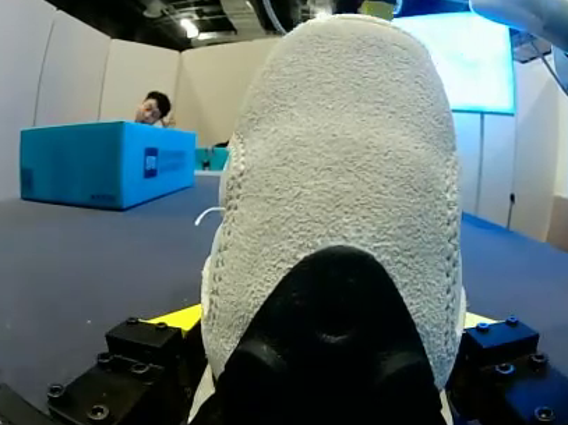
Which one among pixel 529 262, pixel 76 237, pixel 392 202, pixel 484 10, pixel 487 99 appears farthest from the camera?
pixel 487 99

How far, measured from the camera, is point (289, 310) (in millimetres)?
55

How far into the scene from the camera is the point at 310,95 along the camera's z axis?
6.3cm

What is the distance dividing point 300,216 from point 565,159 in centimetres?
334.0

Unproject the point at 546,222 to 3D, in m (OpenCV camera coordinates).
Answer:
(2.574, 0.150, 2.073)

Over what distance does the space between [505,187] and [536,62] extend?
1495mm

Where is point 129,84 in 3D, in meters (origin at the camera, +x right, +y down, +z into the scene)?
(-1.480, -1.141, 2.286)

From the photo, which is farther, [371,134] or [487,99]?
[487,99]

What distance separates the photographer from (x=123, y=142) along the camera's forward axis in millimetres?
410

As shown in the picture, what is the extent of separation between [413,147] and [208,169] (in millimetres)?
1955

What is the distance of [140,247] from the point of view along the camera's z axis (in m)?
0.28

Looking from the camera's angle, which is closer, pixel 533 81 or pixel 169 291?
pixel 169 291

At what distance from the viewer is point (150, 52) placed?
2363mm

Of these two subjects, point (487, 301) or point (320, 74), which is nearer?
point (320, 74)

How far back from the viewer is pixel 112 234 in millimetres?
310

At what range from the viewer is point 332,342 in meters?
0.05

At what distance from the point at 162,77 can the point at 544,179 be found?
12.768 ft

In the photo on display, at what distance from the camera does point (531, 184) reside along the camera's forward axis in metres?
2.03

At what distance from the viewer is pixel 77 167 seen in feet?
1.36

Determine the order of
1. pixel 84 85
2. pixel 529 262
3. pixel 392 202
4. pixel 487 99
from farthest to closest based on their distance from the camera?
pixel 84 85 > pixel 487 99 > pixel 529 262 > pixel 392 202

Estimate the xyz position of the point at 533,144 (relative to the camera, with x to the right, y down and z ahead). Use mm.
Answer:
(2316, -616, 1976)

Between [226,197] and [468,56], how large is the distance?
1.85 meters

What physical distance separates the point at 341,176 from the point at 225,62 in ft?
9.25
